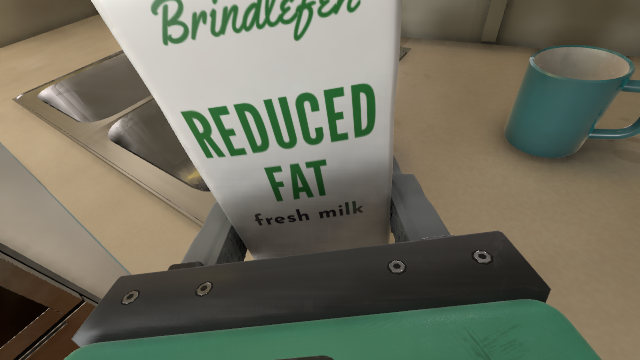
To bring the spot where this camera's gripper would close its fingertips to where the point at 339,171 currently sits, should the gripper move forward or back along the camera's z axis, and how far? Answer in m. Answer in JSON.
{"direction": "back", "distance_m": 0.072}

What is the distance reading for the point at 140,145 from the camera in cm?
54.8

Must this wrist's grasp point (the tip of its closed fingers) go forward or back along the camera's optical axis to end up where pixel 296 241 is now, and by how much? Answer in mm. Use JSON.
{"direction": "back", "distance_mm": 43}

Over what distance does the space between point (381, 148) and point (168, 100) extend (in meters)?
0.062

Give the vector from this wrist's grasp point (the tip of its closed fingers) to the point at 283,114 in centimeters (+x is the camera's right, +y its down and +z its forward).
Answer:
(-0.8, -1.5, -8.8)

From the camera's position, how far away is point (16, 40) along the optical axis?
43.75 inches

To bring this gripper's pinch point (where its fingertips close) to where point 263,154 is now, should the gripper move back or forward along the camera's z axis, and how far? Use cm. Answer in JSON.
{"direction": "back", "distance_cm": 7.8}

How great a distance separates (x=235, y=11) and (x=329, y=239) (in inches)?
3.58

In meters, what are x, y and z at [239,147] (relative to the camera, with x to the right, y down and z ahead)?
(-0.024, -0.010, 0.084)

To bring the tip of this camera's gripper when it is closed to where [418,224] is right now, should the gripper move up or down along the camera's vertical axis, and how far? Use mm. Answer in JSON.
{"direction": "down", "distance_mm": 18}

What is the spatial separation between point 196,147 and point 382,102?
0.057m

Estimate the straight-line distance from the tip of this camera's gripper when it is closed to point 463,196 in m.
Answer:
0.198

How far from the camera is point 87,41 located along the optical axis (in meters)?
0.964

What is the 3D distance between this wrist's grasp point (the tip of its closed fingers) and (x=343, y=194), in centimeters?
6.5

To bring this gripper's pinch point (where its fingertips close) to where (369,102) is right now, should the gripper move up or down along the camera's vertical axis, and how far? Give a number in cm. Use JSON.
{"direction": "up", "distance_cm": 1.9}

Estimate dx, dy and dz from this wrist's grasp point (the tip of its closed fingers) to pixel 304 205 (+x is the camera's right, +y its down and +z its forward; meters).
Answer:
(-0.003, 0.012, -0.060)

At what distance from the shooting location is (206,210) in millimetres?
325

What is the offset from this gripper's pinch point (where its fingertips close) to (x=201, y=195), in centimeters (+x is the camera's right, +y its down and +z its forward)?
(-14.3, 2.2, 17.7)

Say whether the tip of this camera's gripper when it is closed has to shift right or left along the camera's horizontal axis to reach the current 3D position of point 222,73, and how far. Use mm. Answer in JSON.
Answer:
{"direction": "left", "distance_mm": 21}

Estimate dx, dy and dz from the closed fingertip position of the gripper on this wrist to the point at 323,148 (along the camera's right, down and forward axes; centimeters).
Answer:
(0.4, -0.7, -7.9)
